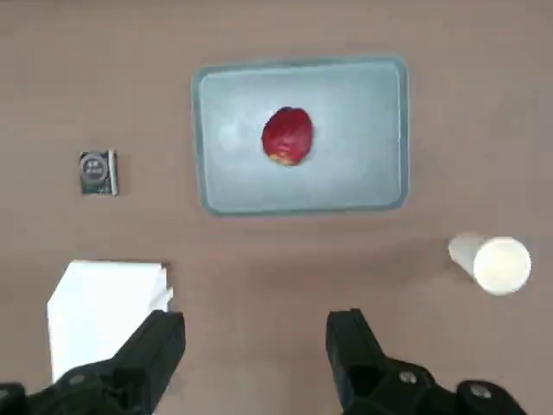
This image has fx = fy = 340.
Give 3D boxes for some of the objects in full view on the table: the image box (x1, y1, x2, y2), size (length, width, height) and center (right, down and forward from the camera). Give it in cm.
1. white cup: [448, 233, 531, 296], [7.9, 7.4, 10.6], [31.9, 7.7, 51.1] cm

